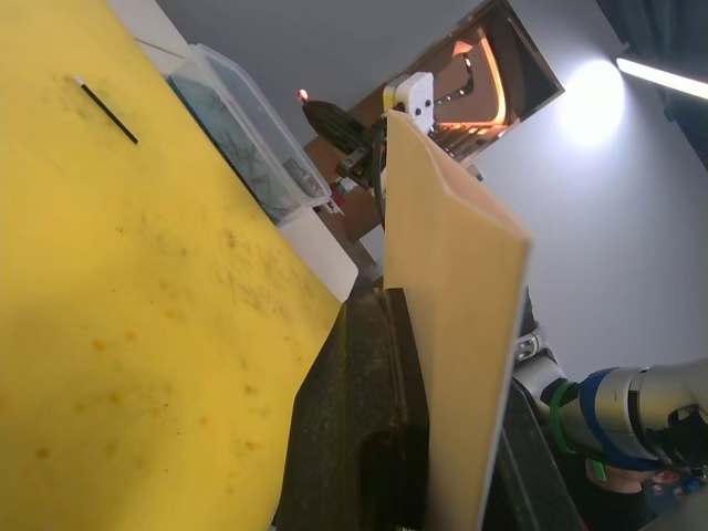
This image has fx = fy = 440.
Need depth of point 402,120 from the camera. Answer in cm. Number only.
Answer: 8.2
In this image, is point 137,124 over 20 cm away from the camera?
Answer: yes
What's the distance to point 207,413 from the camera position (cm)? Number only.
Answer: 21.7
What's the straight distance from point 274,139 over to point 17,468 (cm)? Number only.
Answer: 50.8
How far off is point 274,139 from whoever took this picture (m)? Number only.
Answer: 0.584
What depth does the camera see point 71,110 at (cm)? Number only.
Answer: 26.7
